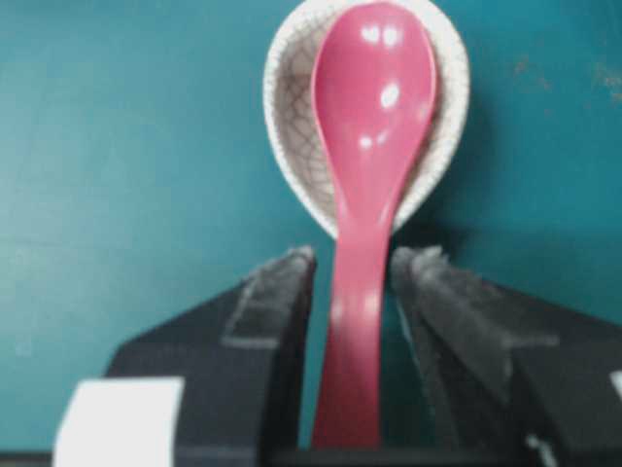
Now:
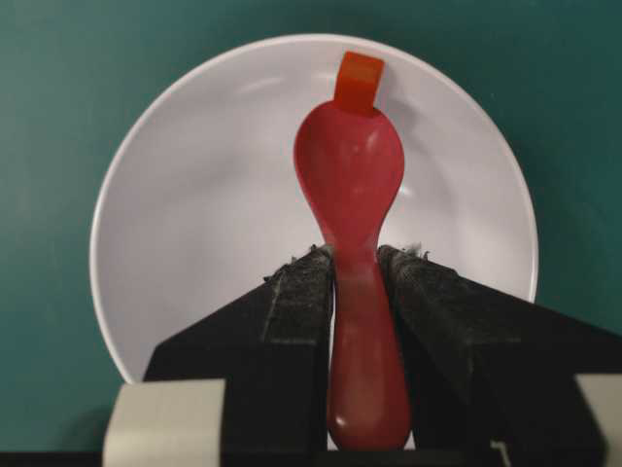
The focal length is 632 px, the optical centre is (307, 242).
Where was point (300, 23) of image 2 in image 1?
out of view
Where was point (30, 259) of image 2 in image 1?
out of view
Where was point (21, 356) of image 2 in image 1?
out of view
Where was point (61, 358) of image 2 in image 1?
out of view
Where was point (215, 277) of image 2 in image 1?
out of view
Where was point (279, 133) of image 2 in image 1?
out of view
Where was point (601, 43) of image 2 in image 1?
out of view
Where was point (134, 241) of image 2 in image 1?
out of view
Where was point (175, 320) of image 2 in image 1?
out of view
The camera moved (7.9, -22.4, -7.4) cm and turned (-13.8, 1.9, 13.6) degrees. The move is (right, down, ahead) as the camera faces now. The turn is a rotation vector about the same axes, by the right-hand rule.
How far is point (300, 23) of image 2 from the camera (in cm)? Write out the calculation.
In image 1: out of view, so can't triangulate
Estimated depth ≈ 30.7 cm
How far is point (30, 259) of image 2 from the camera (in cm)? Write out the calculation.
In image 1: out of view, so can't triangulate
Estimated depth ≈ 29.8 cm
